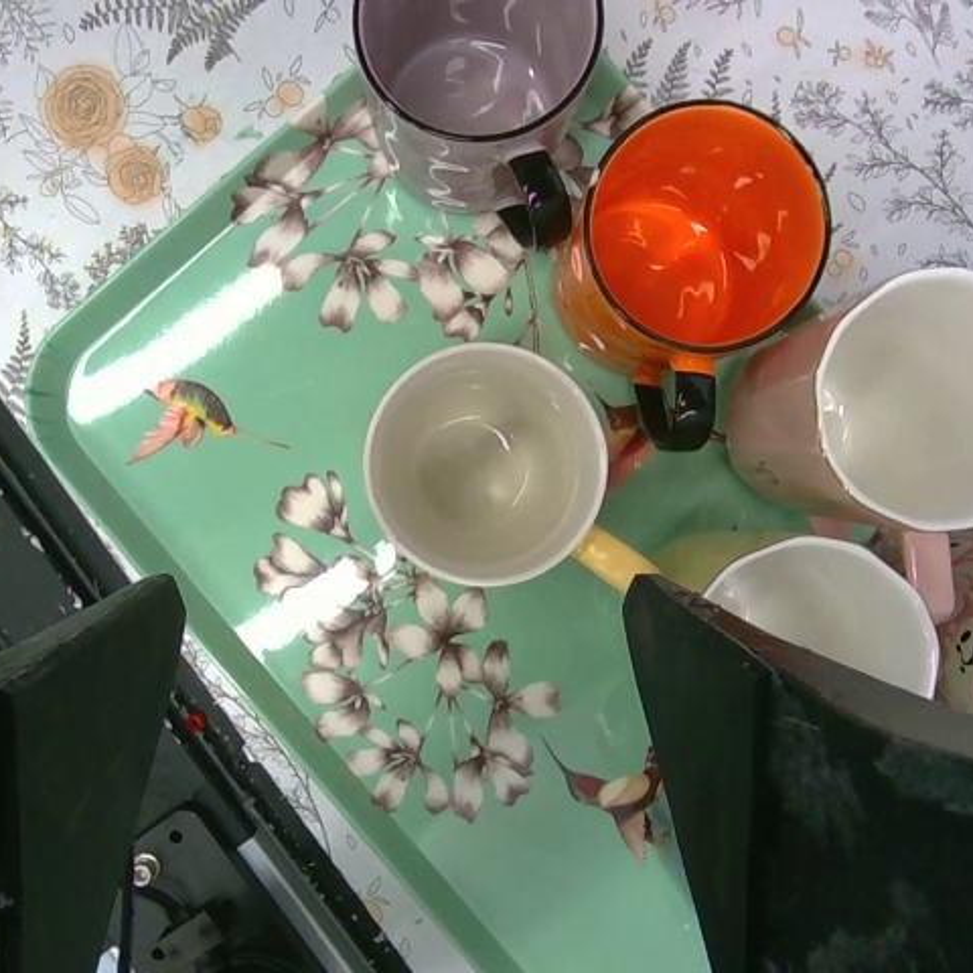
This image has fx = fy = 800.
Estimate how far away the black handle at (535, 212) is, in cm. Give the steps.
Real span ≈ 3.3 cm
Endpoints: (535, 153), (535, 248)
Span in the image = 248 - 153 = 95 px
Depth = focal length * real span / span in the image = 800 * 3.3 / 95 = 27.8 cm
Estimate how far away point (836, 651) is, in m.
0.260
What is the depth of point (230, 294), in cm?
36.8
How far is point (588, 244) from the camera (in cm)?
27.8
